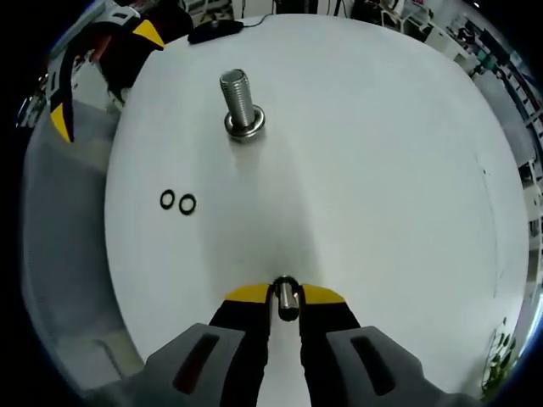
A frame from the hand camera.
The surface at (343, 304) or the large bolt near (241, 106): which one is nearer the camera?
surface at (343, 304)
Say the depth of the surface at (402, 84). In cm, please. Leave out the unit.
17.7
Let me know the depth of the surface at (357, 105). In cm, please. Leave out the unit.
16.4
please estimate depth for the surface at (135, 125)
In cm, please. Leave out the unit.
17.0
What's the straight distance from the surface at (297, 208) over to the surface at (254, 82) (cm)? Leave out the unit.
15.6
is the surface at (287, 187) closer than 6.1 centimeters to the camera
no
